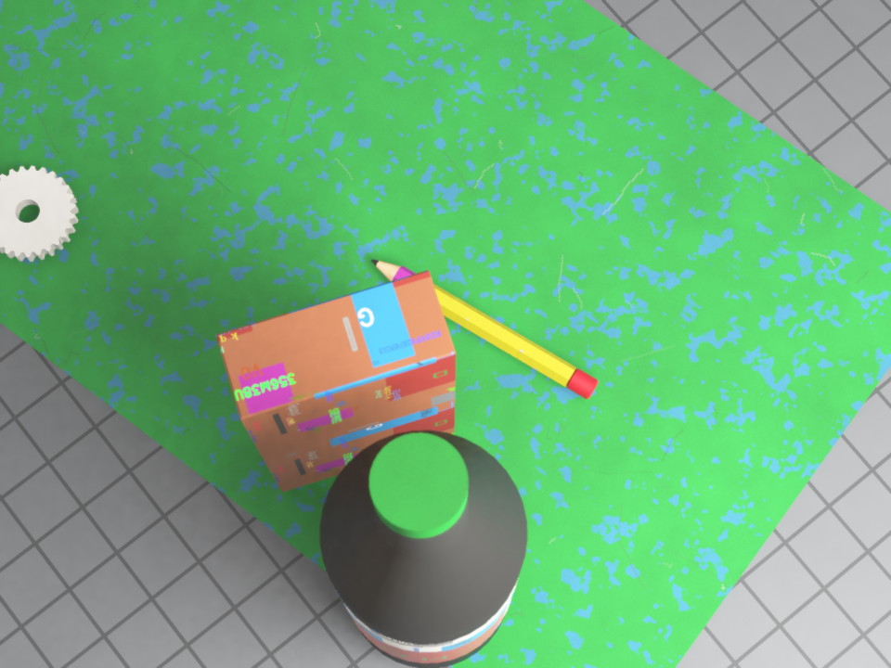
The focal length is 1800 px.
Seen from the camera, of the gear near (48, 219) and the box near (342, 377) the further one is the gear.
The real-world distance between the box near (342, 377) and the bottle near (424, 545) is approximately 119 millimeters.
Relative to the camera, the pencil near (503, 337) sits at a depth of 854 millimeters.
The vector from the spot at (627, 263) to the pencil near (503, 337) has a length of 73 millimeters.
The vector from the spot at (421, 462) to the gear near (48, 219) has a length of 386 millimeters.
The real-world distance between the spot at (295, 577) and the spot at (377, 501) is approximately 306 millimeters.
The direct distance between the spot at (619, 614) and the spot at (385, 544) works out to 257 millimeters.
